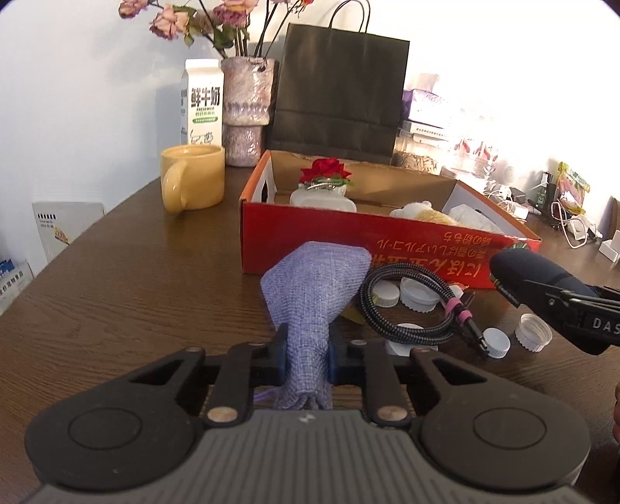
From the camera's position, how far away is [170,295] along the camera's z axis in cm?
22.7

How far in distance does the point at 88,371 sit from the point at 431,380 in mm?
205

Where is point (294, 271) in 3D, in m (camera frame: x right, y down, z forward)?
(-0.008, 0.008, 0.168)

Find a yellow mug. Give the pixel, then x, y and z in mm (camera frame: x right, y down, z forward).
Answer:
(194, 176), at (-150, -108, 352)

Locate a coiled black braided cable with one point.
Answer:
[411, 306]

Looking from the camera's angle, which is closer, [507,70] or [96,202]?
[507,70]

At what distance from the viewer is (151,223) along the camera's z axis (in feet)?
1.095

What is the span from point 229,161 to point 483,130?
64.9 cm

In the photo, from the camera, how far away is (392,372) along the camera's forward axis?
3.08 inches

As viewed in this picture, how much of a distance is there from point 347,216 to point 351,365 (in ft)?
0.522

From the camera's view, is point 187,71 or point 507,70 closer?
point 187,71

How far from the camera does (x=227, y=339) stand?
19.6 cm

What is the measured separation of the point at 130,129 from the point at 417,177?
744mm

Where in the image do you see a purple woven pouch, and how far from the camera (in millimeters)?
[314, 287], 151 millimeters

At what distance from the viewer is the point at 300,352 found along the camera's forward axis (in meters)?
0.112

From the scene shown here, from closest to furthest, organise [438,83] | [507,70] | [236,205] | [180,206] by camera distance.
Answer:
[180,206], [236,205], [438,83], [507,70]

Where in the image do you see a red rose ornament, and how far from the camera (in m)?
(326, 171), 0.330 m

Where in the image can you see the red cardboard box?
[349,240]

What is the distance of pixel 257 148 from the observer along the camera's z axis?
1.939 ft

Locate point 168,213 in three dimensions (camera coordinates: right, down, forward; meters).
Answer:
(-0.193, -0.062, 0.365)

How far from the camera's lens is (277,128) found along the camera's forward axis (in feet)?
1.821

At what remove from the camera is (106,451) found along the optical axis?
38 millimetres
